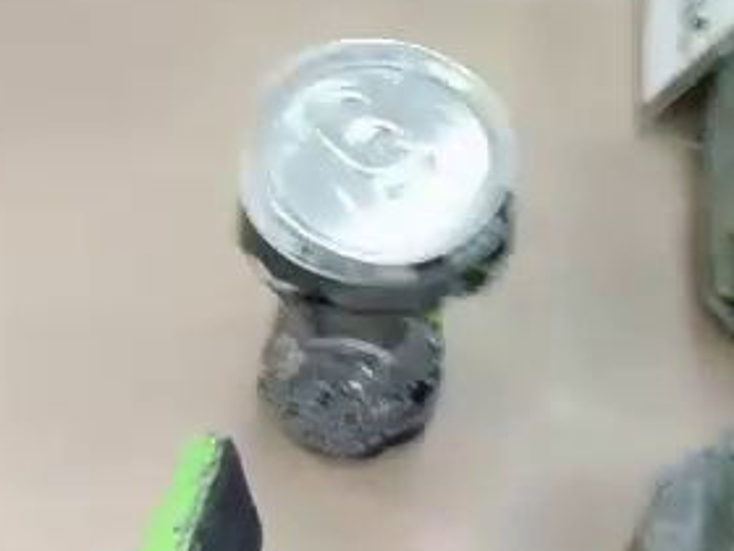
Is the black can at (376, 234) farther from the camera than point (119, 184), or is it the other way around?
Point (119, 184).
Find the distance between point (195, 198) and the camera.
33.3 cm.
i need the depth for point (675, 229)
33.1 cm.
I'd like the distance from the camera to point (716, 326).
31.2 cm.
